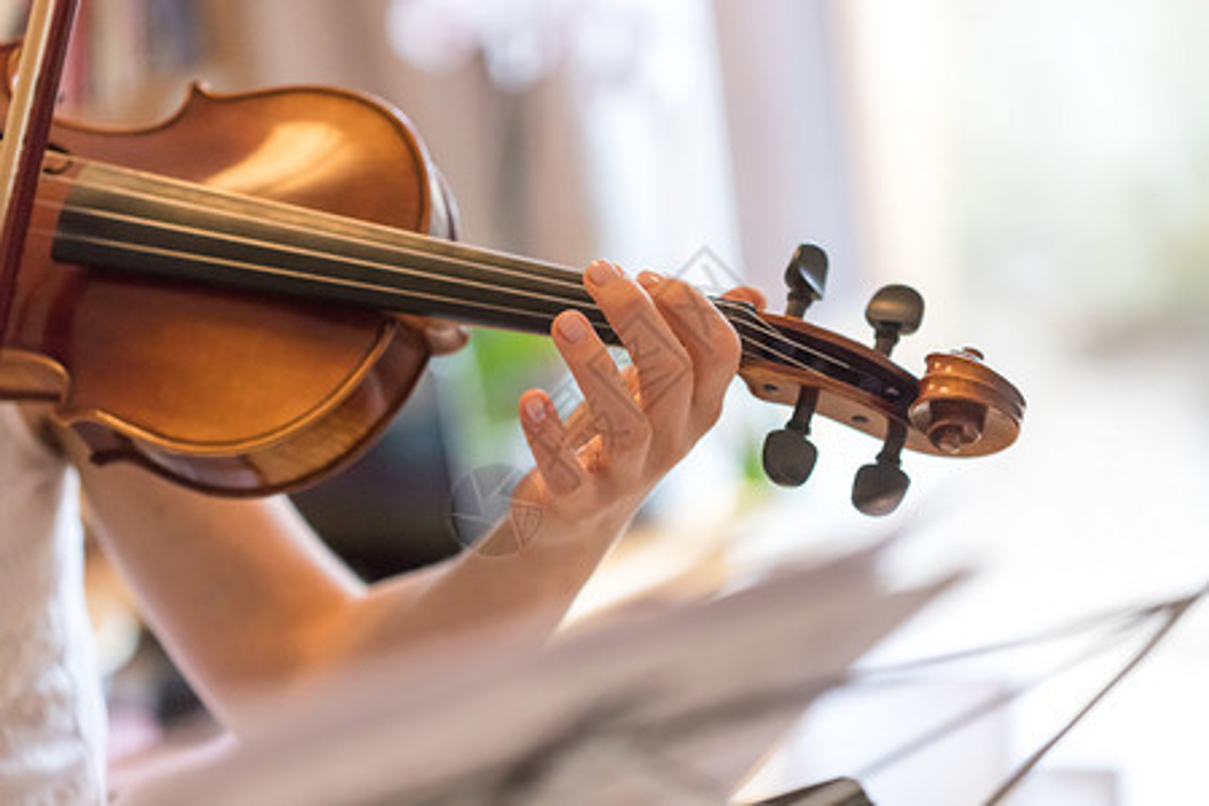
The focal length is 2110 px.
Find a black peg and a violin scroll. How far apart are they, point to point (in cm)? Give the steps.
Black peg: at (793, 444), depth ≈ 78.2 cm
Violin scroll: at (869, 388), depth ≈ 81.0 cm
Offset in the image plane ≈ 3.8 cm
Depth offset = 81.0 - 78.2 = 2.8 cm
Total distance = √(offset in the image plane² + depth offset²) = √(3.8² + 2.8²) = 4.7 cm
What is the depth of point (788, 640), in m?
0.612
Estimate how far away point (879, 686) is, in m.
0.619
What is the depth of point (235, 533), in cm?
99.6
